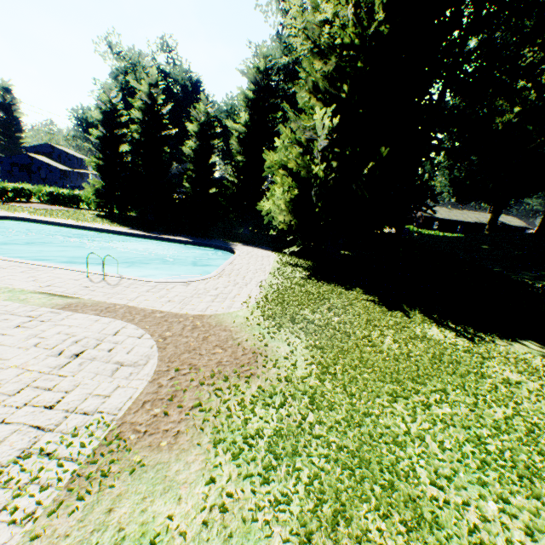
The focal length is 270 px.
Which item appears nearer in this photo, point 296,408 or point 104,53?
point 296,408

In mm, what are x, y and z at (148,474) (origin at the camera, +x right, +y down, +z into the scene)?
(-1737, 2835, 3820)

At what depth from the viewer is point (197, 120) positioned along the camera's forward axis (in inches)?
1033

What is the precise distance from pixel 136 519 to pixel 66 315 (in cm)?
639

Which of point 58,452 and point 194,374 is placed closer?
point 58,452

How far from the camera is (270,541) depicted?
3.26 meters

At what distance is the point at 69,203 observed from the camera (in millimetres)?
32250

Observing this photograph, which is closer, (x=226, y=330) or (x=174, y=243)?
(x=226, y=330)

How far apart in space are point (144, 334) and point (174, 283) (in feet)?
14.3

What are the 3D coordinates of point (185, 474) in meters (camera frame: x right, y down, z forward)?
(-1.24, 2.88, 3.88)

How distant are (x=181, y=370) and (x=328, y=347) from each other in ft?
13.1

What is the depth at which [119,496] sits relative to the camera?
3.52m

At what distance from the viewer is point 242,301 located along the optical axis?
10484 mm

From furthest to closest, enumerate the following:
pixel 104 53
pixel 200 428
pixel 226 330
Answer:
1. pixel 104 53
2. pixel 226 330
3. pixel 200 428

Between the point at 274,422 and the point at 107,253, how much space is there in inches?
861

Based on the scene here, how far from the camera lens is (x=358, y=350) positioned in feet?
25.7

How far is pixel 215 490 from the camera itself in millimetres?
3727

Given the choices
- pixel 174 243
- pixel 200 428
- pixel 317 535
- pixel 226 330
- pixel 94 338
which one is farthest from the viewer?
pixel 174 243

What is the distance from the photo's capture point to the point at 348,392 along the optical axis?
6.09 metres

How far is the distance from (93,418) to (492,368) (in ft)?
32.7

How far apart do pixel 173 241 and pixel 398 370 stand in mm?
18506

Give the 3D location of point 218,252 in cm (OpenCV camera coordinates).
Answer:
(-416, -154, 2095)

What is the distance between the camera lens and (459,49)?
1302 cm
